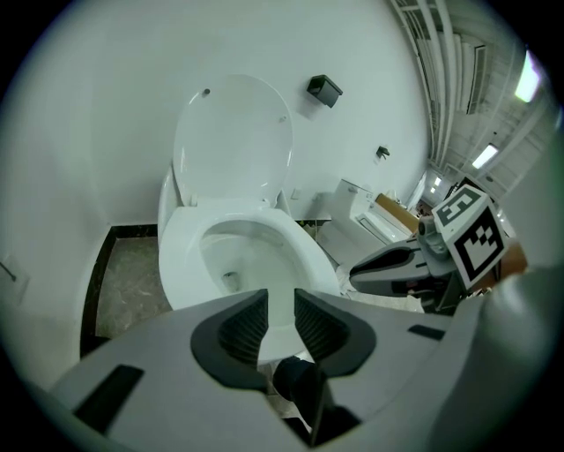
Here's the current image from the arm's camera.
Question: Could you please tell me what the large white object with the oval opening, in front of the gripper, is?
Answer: A toilet

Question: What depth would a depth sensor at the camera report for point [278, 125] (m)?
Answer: 0.384 meters.

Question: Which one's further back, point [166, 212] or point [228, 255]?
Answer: Point [228, 255].

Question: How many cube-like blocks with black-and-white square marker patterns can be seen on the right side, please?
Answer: There is one marker block on the right side.

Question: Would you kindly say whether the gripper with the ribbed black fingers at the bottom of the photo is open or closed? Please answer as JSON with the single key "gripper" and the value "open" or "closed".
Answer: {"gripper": "open"}

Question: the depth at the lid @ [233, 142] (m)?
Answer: 0.349 meters.

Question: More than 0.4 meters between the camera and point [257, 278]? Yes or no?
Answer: Yes.

